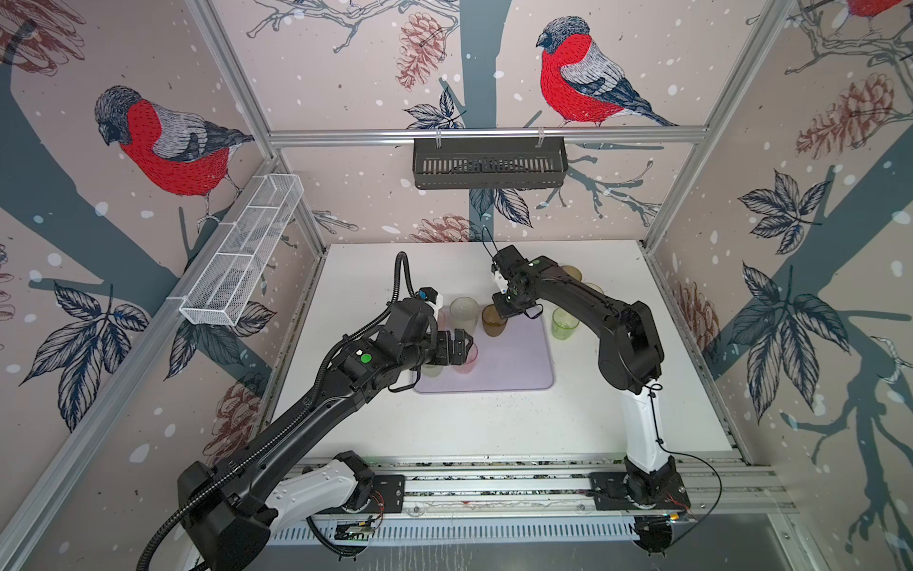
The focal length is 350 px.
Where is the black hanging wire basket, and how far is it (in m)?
(437, 165), 0.947 m
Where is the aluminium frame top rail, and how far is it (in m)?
(274, 132), 0.937 m
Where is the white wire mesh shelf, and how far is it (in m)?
(218, 295), 0.710 m
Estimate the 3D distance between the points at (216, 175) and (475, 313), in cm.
69.5
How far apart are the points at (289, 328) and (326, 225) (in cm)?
37.0
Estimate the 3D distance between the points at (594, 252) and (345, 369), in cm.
97.2
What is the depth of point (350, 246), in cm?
125.0
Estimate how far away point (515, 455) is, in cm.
81.4
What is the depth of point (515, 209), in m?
1.170
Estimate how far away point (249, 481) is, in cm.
39.6
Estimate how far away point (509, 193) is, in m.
1.122
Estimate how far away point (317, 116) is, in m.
0.919
